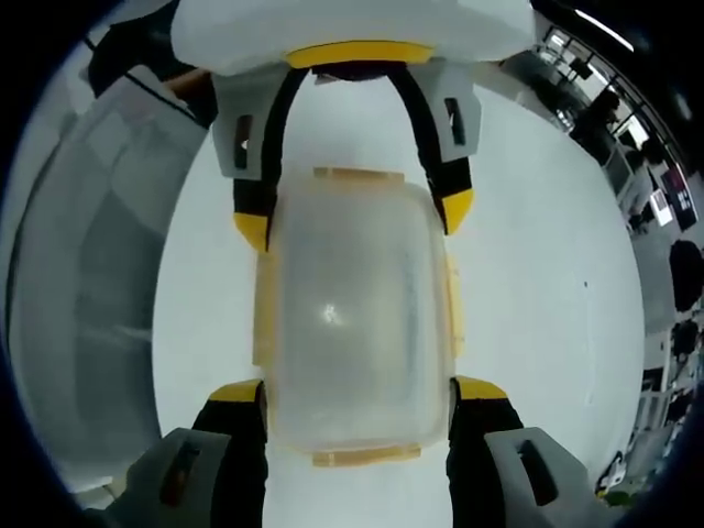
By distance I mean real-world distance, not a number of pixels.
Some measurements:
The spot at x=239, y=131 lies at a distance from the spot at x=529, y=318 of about 12.1 inches.
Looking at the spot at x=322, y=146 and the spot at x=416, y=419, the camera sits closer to the spot at x=416, y=419.
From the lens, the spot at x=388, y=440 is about 4.9 inches away.
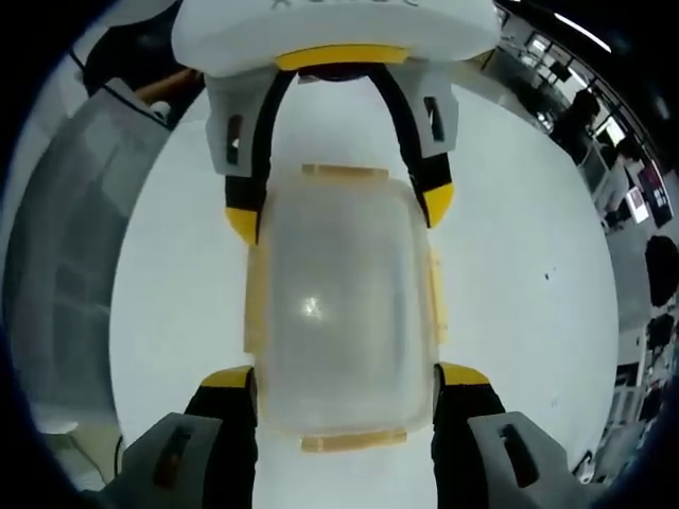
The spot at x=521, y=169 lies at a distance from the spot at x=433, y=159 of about 15.5 inches.
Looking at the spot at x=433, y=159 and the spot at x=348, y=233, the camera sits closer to the spot at x=433, y=159.
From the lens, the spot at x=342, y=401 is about 5.2 inches away.
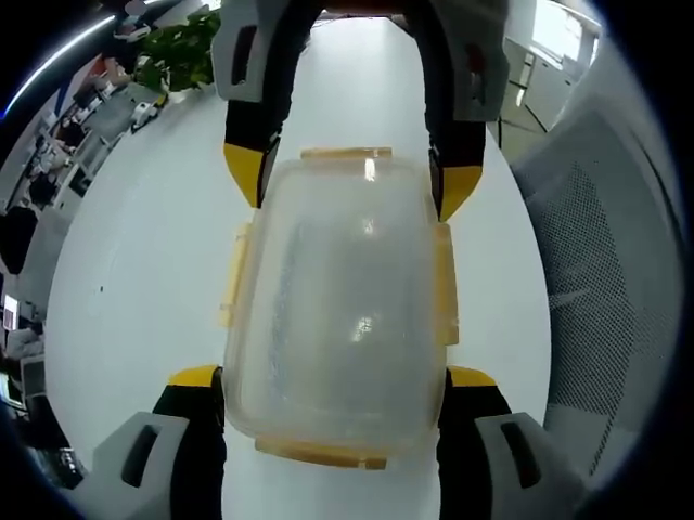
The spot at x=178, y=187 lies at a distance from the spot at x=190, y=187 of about 1.3 inches.
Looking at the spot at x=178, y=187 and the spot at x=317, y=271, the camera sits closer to the spot at x=317, y=271.
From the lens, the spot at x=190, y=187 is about 10.2 inches away.
